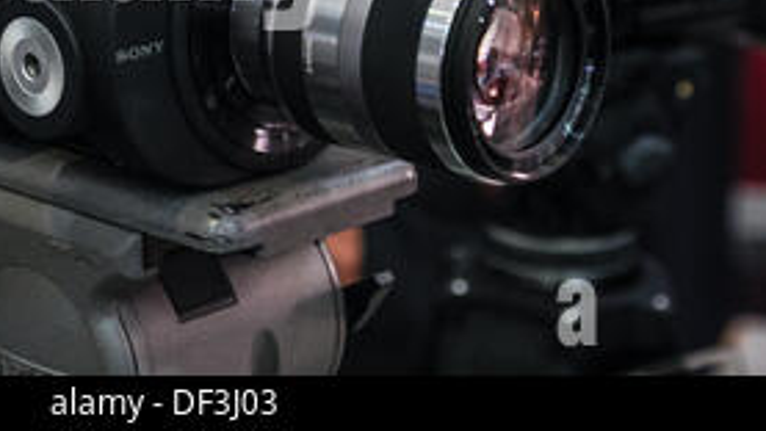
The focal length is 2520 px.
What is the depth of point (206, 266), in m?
0.72
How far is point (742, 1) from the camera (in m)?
0.95
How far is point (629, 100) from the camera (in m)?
0.94
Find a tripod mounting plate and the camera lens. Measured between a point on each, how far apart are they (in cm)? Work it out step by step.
Tripod mounting plate: at (186, 208), depth ≈ 69.6 cm
Camera lens: at (441, 48), depth ≈ 66.3 cm
Offset in the image plane ≈ 8.1 cm
Depth offset = 69.6 − 66.3 = 3.3 cm
Total distance = √(offset in the image plane² + depth offset²) = √(8.1² + 3.3²) = 8.7 cm
